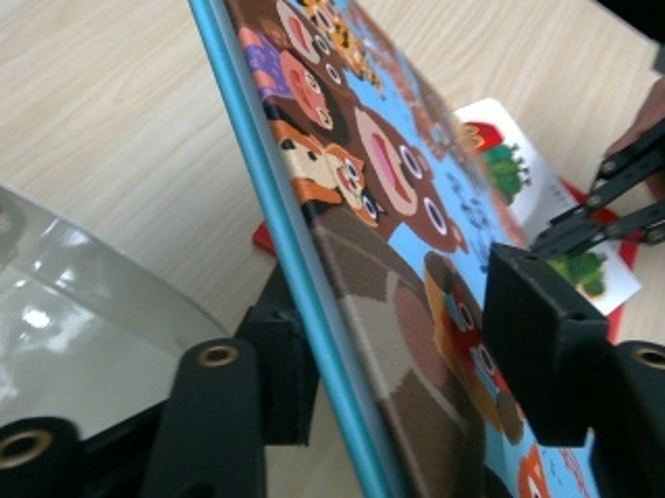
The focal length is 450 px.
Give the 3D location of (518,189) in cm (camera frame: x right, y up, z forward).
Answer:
(13.2, 4.2, 31.1)

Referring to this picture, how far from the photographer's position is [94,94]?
301 millimetres

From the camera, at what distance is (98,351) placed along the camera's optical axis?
245 millimetres

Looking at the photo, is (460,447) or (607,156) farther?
(607,156)

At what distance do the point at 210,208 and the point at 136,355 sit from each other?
0.314 feet

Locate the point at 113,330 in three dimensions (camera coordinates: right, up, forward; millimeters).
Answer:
(-117, -44, 251)

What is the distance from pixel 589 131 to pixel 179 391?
42.1 cm

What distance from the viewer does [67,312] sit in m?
0.25

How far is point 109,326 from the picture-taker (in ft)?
0.82

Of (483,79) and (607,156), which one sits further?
(483,79)

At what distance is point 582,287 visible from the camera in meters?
0.29

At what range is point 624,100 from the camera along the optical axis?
0.41 metres

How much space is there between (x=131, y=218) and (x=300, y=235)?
0.23 m

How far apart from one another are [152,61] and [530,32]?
1.097 ft

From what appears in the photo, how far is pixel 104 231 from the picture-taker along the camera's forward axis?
271 millimetres

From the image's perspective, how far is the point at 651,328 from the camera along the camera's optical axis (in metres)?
0.32

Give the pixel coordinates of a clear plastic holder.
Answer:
(52, 312)
